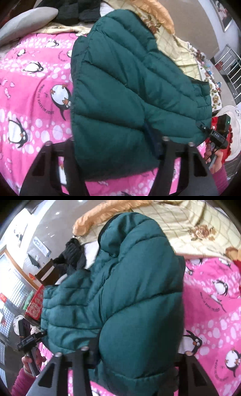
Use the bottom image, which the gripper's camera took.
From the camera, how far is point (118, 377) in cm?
6.8cm.
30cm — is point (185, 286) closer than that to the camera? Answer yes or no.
Yes.
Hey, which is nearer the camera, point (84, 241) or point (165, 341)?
Point (165, 341).
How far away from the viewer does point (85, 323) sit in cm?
15.5cm.
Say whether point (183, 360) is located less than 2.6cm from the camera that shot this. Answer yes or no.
No.
